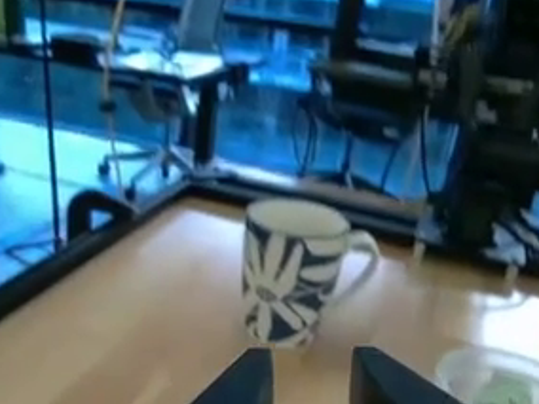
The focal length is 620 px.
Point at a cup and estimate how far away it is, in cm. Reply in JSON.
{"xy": [302, 238], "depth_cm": 47.3}
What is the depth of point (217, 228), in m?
0.76
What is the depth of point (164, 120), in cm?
262.0
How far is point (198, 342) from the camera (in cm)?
52.6
